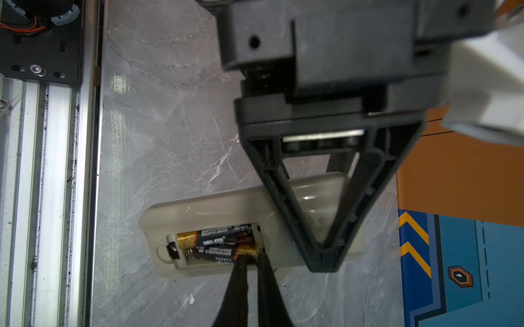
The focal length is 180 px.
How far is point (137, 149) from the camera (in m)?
0.27
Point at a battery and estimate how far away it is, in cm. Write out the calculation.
Location: (230, 234)
Edges: (177, 240), (252, 233)
Apparent size = √((252 − 177)² + (240 − 233)²) = 75 px
Physical size ≈ 4.5 cm
Depth = focal length × physical size / apparent size = 180 × 4.5 / 75 = 10.8 cm
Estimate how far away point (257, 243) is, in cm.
10.3
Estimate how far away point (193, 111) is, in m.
0.31
